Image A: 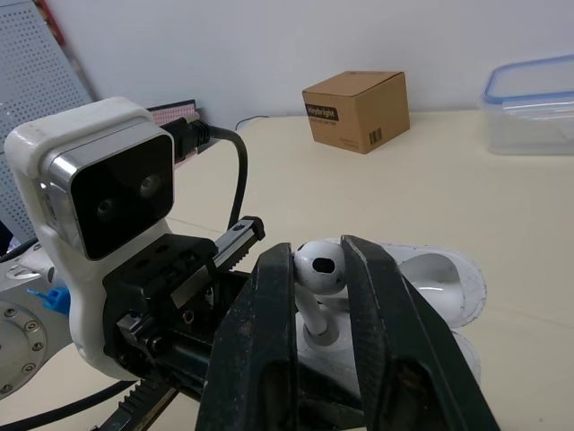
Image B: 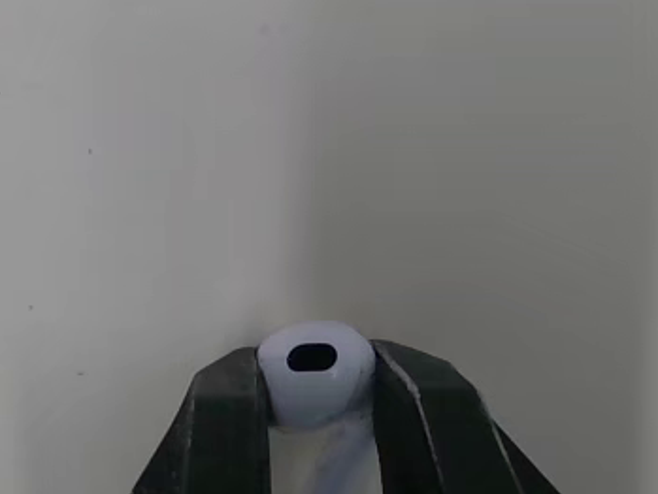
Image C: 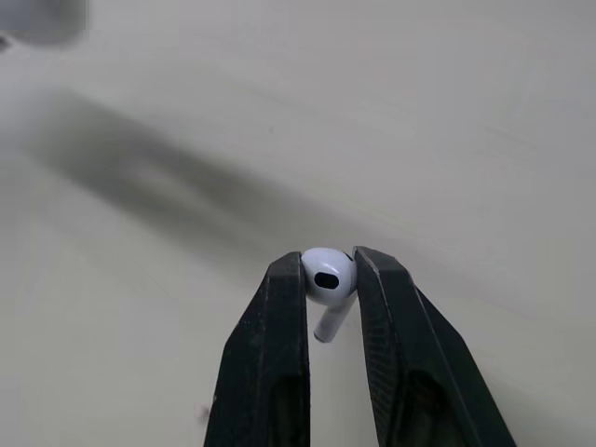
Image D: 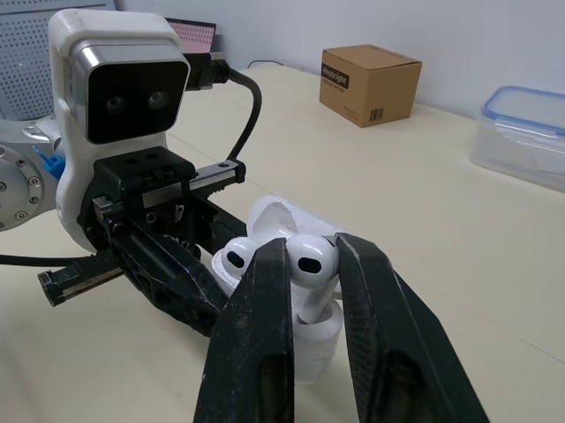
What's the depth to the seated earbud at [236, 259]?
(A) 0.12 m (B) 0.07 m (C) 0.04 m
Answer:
A
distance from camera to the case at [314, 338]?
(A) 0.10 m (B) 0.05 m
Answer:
A
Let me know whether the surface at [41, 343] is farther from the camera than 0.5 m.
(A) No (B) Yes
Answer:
A
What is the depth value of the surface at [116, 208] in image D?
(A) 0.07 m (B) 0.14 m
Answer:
B
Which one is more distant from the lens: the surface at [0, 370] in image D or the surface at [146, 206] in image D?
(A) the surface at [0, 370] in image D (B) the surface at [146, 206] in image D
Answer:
A
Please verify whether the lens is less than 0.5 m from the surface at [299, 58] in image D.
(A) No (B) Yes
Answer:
A
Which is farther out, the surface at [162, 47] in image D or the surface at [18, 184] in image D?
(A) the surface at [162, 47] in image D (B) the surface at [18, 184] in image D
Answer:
B
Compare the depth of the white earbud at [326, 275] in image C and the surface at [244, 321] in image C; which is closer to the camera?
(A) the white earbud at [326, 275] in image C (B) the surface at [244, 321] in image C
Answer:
B
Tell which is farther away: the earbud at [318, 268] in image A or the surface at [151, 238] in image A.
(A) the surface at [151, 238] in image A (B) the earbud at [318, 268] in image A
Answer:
A
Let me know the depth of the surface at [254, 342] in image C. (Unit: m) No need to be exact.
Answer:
0.07 m
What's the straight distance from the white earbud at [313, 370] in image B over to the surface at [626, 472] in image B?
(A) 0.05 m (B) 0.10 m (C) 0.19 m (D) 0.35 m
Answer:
A
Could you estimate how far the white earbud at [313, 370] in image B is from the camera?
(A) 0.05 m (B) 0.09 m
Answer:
B
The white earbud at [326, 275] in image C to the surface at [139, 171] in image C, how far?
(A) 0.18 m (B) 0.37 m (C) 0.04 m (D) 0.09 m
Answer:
A
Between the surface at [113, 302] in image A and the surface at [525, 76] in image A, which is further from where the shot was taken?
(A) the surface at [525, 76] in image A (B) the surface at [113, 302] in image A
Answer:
A
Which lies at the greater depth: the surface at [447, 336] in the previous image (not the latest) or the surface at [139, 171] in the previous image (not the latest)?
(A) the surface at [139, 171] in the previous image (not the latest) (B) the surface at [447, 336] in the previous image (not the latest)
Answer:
A
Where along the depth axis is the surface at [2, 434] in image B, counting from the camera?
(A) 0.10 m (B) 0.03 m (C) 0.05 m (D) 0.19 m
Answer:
A
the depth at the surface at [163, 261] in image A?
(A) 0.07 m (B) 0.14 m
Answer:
B
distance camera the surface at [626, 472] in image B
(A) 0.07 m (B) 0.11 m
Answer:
B
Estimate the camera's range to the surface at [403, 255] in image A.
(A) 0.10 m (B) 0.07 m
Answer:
A
